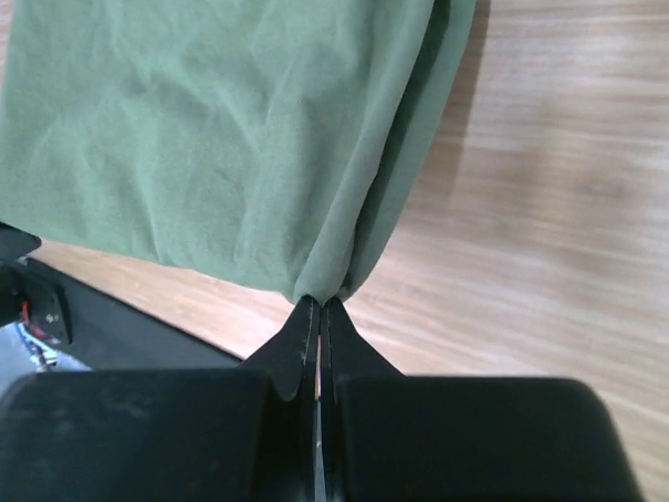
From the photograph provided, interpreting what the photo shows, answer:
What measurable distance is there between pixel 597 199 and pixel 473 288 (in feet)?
0.197

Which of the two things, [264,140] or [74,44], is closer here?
[264,140]

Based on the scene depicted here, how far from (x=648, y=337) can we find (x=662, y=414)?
1.30 inches

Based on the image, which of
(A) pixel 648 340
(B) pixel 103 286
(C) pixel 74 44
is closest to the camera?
(A) pixel 648 340

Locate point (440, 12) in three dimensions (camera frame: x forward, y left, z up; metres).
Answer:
(0.155, -0.038, 0.086)

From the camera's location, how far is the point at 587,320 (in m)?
0.169

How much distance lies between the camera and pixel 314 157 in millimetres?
174

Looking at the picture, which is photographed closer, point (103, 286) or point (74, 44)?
point (74, 44)

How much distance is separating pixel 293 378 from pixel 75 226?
192mm

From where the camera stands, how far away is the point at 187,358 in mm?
339

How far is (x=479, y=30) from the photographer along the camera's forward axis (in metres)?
0.154

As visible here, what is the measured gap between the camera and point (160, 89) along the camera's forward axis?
21.5 centimetres

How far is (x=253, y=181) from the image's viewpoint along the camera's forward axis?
19.2 cm

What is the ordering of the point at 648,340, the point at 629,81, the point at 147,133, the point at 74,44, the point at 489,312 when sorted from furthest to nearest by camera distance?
the point at 74,44 > the point at 147,133 > the point at 489,312 > the point at 648,340 > the point at 629,81

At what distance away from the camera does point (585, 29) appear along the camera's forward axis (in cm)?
13.8

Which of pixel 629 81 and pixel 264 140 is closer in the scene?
pixel 629 81

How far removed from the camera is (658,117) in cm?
13.6

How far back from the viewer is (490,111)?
0.531 ft

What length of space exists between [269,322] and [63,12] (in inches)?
8.39

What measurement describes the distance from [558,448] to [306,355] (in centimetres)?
6.1

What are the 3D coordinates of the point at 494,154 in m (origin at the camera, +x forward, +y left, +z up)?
(0.166, -0.062, 0.037)

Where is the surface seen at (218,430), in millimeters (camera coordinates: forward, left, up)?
(32, 9, -13)

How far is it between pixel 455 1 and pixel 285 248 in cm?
11.0
